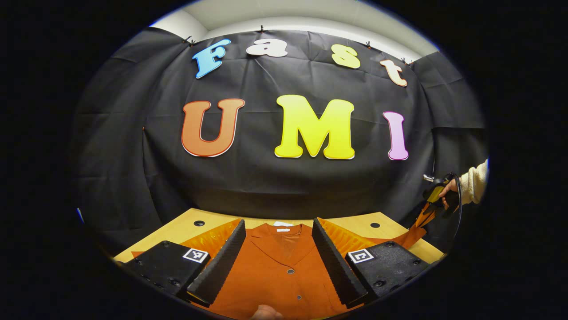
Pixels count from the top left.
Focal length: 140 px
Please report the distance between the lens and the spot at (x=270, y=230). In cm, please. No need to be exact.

52 centimeters.

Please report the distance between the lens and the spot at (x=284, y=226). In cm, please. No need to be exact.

57 centimeters.

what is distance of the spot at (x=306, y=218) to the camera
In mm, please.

638 millimeters.

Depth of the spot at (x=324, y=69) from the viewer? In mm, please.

525 millimeters.

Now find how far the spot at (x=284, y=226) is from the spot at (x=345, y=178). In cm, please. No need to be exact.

36 centimeters.

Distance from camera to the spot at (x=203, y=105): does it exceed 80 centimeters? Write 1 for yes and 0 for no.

0

